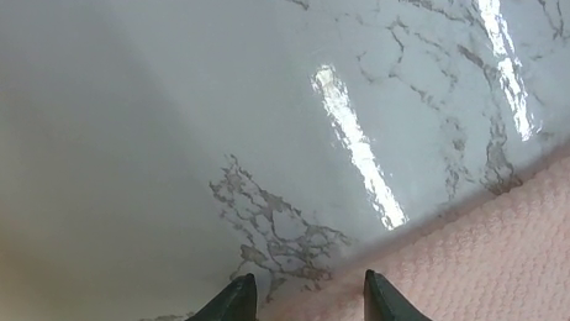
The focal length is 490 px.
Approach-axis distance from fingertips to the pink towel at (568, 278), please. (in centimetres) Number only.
2.2
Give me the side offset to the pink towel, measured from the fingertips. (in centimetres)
10.1 right
